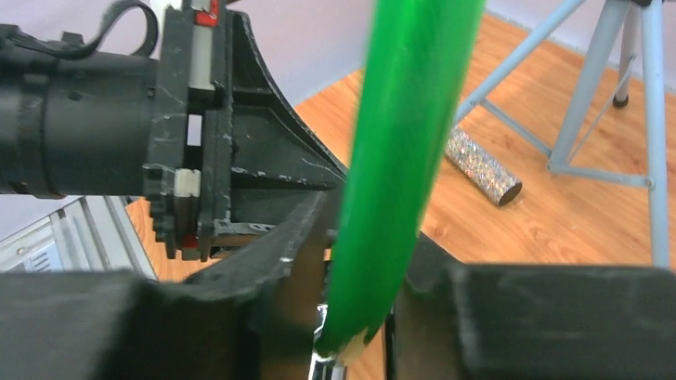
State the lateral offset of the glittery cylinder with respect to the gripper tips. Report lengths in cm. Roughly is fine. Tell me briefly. 14 cm to the right, approximately.
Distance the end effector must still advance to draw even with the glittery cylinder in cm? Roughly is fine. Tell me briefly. Roughly 24 cm.
